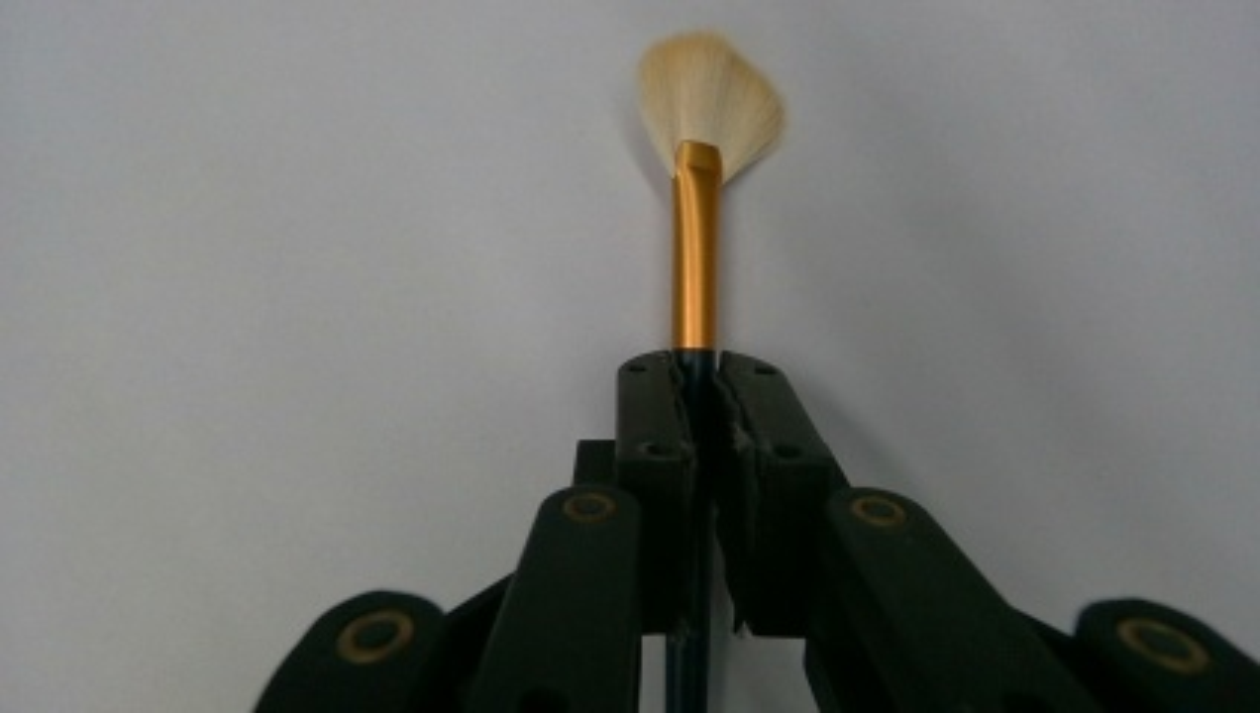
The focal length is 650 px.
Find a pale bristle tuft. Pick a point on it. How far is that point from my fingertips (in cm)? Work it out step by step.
Where the fingertips would meet: at (680, 394), depth ≈ 11.2 cm
Pale bristle tuft: at (711, 102), depth ≈ 9.4 cm
Forward = object depth − fingertip depth = 9.4 − 11.2 = -1.8 cm
Right of the fingertips ≈ 0.3 cm
Down from the fingertips ≈ -4.3 cm
Distance = √(forward² + right² + down²) = √((-1.8)² + 0.3² + (-4.3)²) = 4.7 cm
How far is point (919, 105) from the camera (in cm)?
11.4
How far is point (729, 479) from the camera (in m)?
0.080
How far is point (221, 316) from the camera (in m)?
0.117
